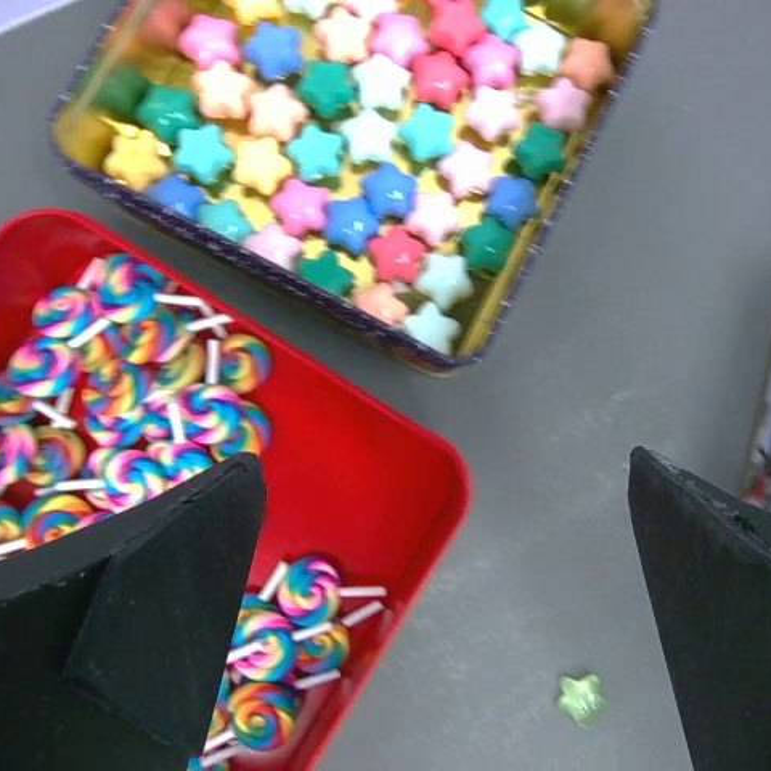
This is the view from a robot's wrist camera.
Need to know: does aligning with the red tray seen at [368, 489] require a leftward move of the jaws? Format: JSON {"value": true}
Going 1 inch along the direction the fingers point: short of the red tray seen at [368, 489] still? Format: JSON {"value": true}
